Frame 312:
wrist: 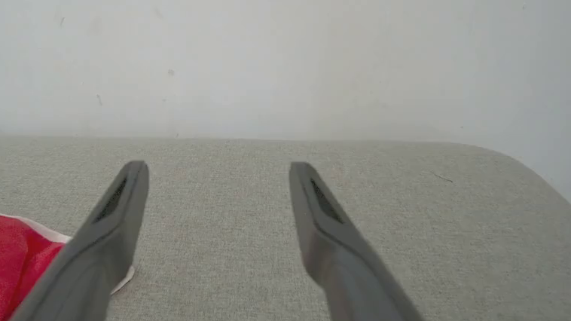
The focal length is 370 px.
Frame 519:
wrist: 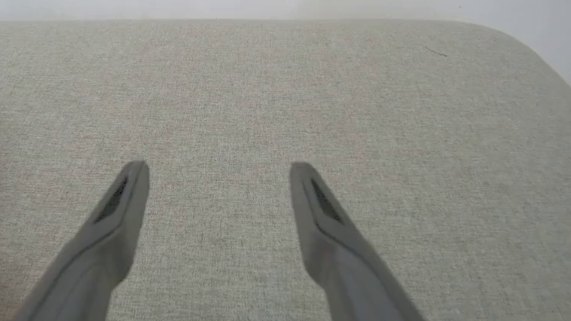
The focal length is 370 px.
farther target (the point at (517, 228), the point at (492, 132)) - The point at (492, 132)
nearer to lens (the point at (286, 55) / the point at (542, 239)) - The point at (542, 239)
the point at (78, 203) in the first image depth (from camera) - 12.4 inches
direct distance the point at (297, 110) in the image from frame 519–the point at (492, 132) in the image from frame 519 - 5.5 inches
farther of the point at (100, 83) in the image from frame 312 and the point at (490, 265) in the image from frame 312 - The point at (100, 83) in the image from frame 312
